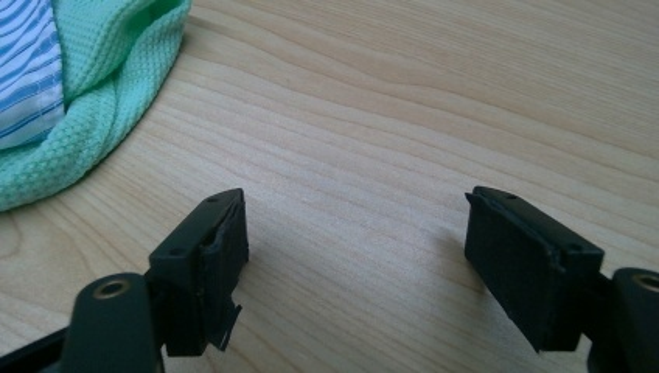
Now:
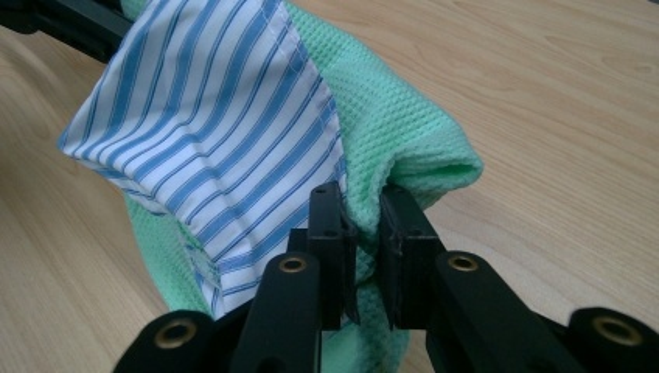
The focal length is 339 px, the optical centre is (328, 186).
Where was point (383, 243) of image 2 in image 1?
on the gripper
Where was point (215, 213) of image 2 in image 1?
out of view
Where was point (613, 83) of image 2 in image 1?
out of view
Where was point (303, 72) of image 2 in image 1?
out of view
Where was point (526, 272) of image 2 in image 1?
[235, 20]
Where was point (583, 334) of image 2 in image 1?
on the gripper
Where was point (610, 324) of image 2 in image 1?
on the gripper
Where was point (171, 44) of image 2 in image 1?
out of view
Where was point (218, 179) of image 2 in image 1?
out of view
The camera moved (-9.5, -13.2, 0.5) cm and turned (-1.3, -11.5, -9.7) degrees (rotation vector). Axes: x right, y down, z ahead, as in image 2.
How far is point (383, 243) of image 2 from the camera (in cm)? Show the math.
Match in image 1: it moves with the camera, so can't triangulate
Depth by eye ≈ 8.4 cm
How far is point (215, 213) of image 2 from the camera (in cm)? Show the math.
Match in image 1: out of view, so can't triangulate
Depth by eye ≈ 9.9 cm
